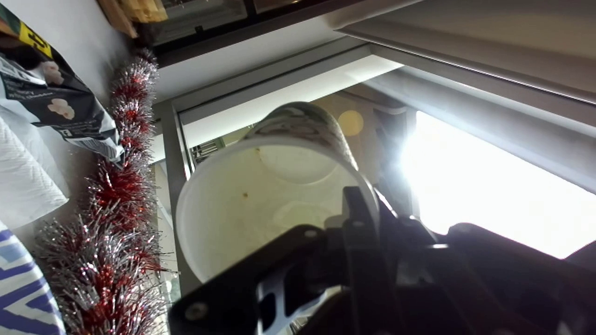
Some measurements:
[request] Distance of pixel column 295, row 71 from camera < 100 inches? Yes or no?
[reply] yes
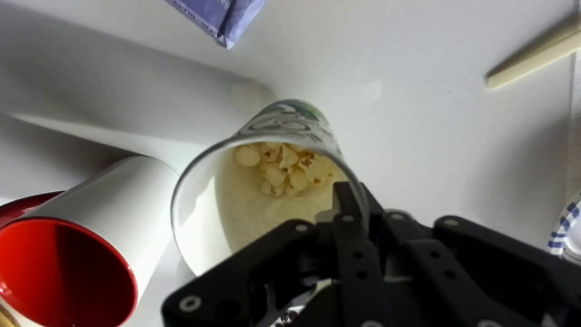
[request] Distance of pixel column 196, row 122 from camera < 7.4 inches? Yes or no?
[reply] no
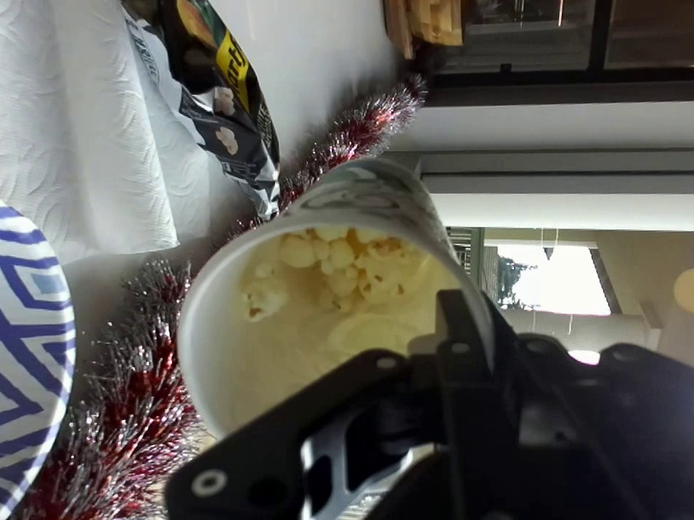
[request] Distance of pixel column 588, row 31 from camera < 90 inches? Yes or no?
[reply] yes
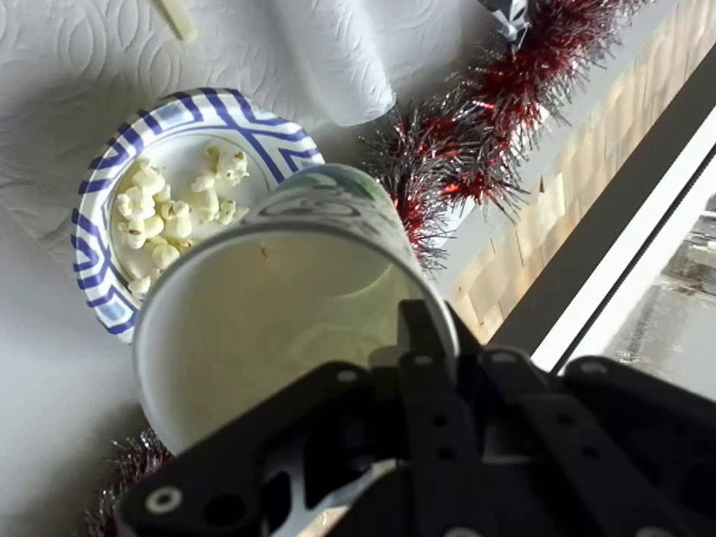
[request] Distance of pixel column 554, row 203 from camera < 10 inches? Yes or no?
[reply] no
